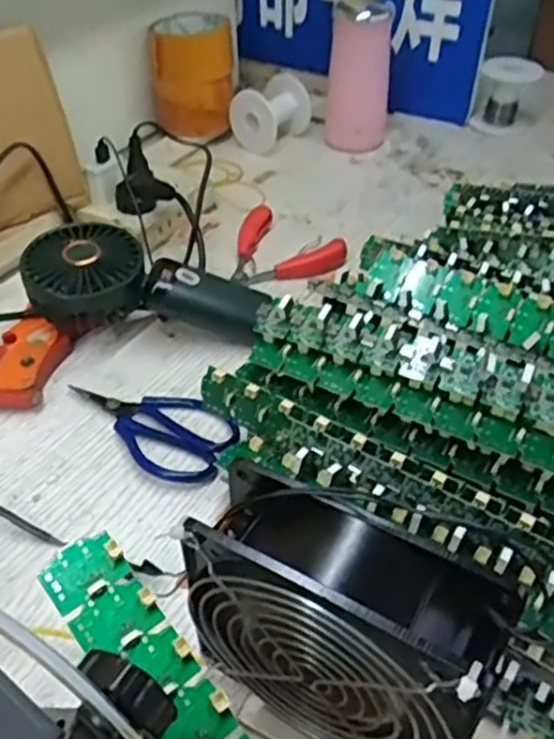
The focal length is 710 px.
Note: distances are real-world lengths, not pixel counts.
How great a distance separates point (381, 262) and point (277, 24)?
0.52 metres

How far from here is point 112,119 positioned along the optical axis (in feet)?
2.38

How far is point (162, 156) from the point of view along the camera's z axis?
68.4 cm

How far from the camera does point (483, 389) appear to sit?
0.38 metres

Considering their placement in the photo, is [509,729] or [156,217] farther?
[156,217]

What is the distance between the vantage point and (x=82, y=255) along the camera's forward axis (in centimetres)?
49.9

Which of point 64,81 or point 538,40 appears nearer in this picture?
point 64,81

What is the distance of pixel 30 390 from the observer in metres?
0.47

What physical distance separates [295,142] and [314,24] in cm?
14.7

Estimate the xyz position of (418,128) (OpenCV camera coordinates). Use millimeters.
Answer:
(155, -264, 786)

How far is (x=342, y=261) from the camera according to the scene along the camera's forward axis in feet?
1.94

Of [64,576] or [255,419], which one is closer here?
[64,576]

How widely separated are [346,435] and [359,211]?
1.110 ft

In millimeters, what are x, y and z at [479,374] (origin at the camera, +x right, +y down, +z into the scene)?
(106, 3, 378)

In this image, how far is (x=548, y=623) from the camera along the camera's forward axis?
0.33 meters

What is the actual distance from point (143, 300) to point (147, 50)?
349 millimetres

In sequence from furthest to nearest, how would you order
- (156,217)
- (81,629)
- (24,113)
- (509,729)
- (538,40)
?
(538,40) > (156,217) > (24,113) > (509,729) > (81,629)

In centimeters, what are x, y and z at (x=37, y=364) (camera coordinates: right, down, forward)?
(-16.8, -0.4, 48.7)

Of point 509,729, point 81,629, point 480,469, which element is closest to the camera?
point 81,629

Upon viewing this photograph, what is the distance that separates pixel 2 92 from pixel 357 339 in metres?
0.35

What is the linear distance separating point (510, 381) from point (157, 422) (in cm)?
22.1

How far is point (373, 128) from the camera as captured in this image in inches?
29.40

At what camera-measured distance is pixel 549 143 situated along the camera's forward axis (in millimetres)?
760
